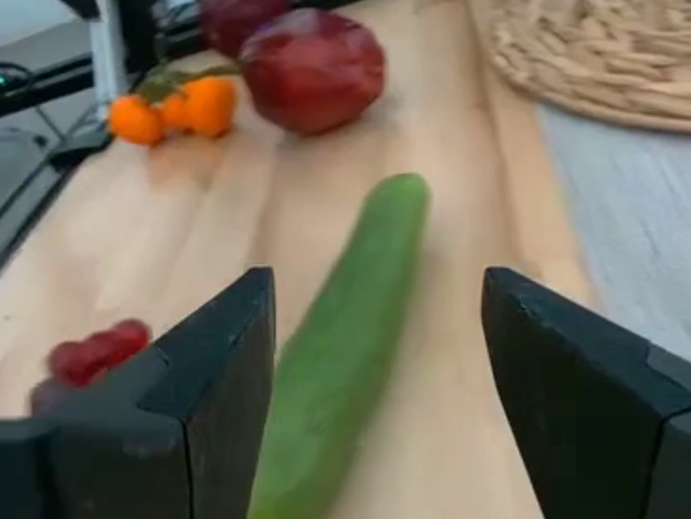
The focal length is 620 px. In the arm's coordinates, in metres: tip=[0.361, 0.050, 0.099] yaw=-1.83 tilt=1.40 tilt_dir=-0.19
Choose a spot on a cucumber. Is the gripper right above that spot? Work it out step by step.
Cucumber: at (344, 329)
Spot straight below the gripper: below the image
Gap right in the image ≈ -0.033 m
Gap up in the image ≈ 0.075 m
Image right, in the arm's axes = (cos(yaw), sin(yaw)) = (cos(-1.83), sin(-1.83)) = (-0.256, -0.967)
Image up, in the arm's axes = (-sin(yaw), cos(yaw)) = (0.967, -0.256)
Move = gap right × image right + gap up × image up = -0.033 × (-0.256, -0.967) + 0.075 × (0.967, -0.256) = (0.081, 0.013) m
New position = tip + move = (0.361, 0.050) + (0.081, 0.013) = (0.442, 0.063) m
Distance to move = √(0.081² + 0.013²) = 0.082 m
Lined up (within 0.02 m)? 0.082 ≥ 0.02, so no
